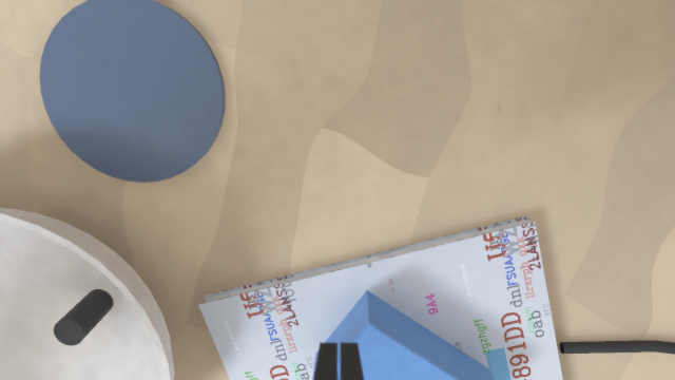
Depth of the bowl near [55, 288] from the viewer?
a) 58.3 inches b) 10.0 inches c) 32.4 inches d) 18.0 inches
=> b
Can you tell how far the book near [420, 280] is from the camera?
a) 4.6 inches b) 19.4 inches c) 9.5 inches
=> c
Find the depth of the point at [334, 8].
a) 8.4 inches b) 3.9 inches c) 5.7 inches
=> a
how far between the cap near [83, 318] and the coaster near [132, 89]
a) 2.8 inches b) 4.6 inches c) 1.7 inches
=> b
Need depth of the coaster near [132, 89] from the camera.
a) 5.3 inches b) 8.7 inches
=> b
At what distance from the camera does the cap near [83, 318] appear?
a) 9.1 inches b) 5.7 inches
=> a
